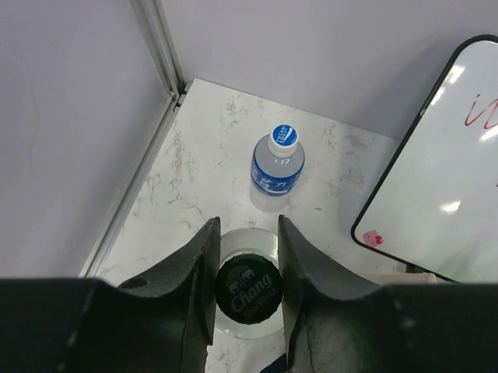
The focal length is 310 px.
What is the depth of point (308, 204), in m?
0.504
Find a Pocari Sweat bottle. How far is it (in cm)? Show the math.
Position in the image: (277, 163)
Edge pixels: (252, 162), (300, 172)
Span in the image = √((300 - 252)² + (172 - 162)²) = 49 px
True span ≈ 5.8 cm
Depth = focal length · true span / span in the image = 310 · 5.8 / 49 = 36.7 cm
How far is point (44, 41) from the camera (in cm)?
30.6
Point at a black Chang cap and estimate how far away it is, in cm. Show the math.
Position in the image: (247, 287)
Edge pixels: (248, 253), (248, 324)
Span in the image = 324 - 253 = 71 px
True span ≈ 2.4 cm
Depth = focal length · true span / span in the image = 310 · 2.4 / 71 = 10.5 cm
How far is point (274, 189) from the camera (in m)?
0.380
